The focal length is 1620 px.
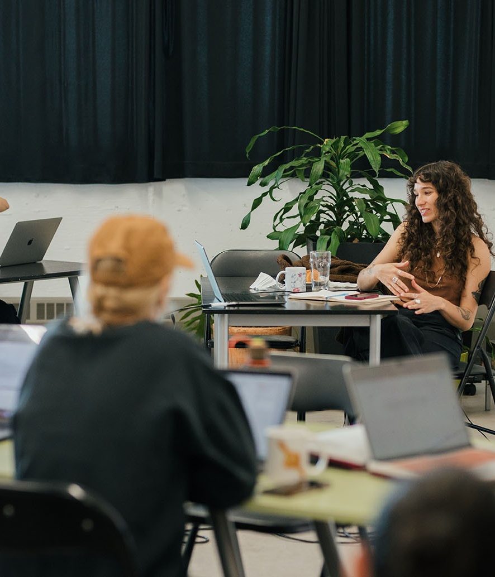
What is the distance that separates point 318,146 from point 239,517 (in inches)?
267

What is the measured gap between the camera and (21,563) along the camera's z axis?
279 centimetres

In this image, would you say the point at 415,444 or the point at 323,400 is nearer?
the point at 415,444

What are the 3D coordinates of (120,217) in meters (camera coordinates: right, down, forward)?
(-0.23, -0.13, 2.98)

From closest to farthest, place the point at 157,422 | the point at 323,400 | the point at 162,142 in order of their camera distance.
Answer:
the point at 157,422 < the point at 323,400 < the point at 162,142

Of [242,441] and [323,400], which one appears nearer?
[242,441]

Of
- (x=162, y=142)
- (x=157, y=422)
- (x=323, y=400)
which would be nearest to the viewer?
(x=157, y=422)

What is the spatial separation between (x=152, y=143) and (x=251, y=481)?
26.4 ft

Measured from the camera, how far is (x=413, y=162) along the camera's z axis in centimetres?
1073

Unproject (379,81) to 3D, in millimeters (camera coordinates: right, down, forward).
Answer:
(868, -1369, 10670)

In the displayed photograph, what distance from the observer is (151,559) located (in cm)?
278

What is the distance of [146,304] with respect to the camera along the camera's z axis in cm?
293

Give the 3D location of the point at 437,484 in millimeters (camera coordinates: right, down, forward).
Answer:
(147, 151, 1250)

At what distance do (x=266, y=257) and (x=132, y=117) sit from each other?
98.4 inches

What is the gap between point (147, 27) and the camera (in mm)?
10488

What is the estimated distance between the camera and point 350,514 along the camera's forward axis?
2752mm

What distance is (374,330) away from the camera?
6.24m

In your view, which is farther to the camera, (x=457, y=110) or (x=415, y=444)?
(x=457, y=110)

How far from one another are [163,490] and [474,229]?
4786 millimetres

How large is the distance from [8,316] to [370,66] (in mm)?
3543

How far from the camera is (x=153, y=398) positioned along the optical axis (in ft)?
9.09

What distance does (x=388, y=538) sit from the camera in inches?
48.9

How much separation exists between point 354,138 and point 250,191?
142 cm
